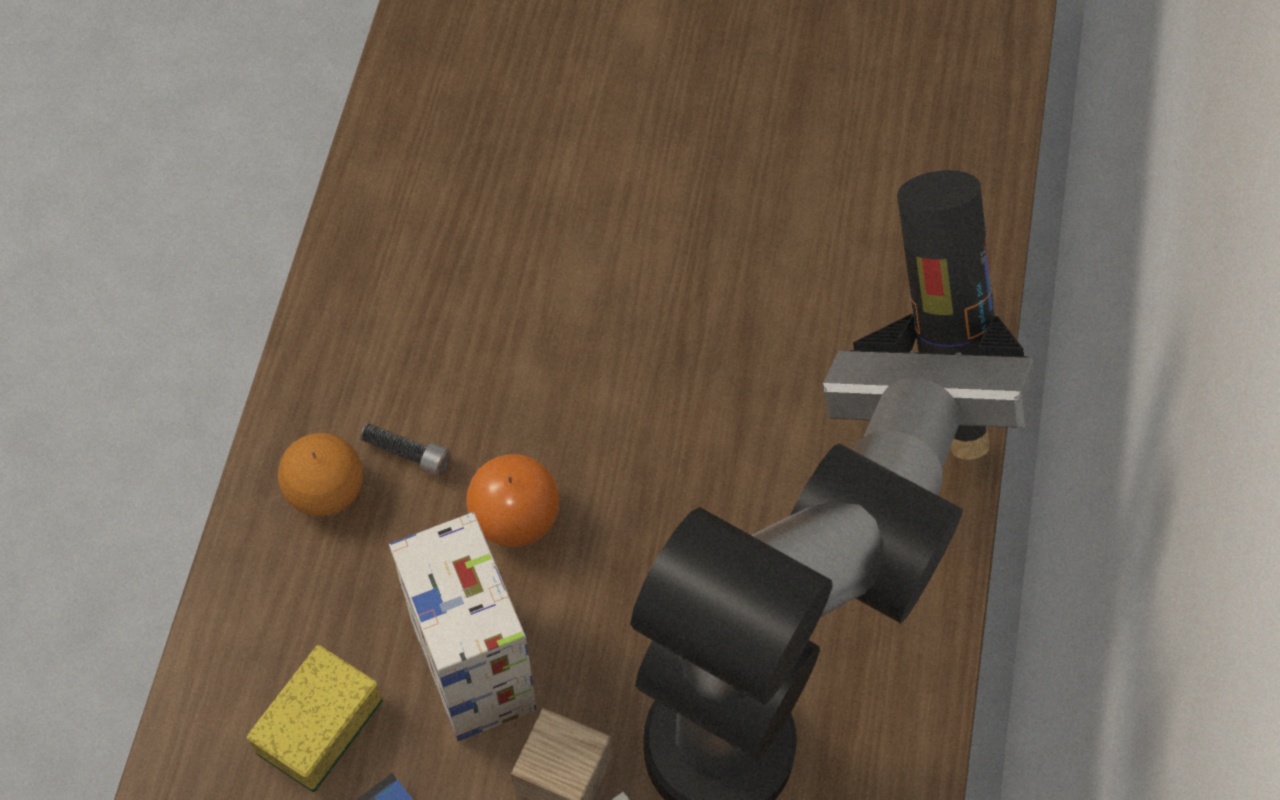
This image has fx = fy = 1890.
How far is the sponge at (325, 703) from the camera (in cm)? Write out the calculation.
Actual size ~ 9.0 cm
Edge pixels: (277, 768), (353, 667)
Apparent size = sqrt((353 - 277)**2 + (768 - 667)**2) = 126 px
Depth = focal length * actual size / apparent size = 1890 * 9.0 / 126 = 135.0 cm
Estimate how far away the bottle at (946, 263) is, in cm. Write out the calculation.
Actual size ~ 13.5 cm
Edge pixels: (936, 171), (956, 352)
Apparent size = sqrt((956 - 936)**2 + (352 - 171)**2) = 182 px
Depth = focal length * actual size / apparent size = 1890 * 13.5 / 182 = 140.2 cm
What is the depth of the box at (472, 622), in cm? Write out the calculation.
Actual size ~ 6.7 cm
Edge pixels: (420, 643), (513, 607)
Apparent size = sqrt((513 - 420)**2 + (643 - 607)**2) = 100 px
Depth = focal length * actual size / apparent size = 1890 * 6.7 / 100 = 126.6 cm
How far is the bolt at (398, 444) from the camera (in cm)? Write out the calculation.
Actual size ~ 7.6 cm
Edge pixels: (362, 430), (447, 464)
Apparent size = sqrt((447 - 362)**2 + (464 - 430)**2) = 92 px
Depth = focal length * actual size / apparent size = 1890 * 7.6 / 92 = 156.1 cm
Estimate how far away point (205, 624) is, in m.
1.448
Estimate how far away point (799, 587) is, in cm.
110.2
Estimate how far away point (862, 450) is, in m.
1.270
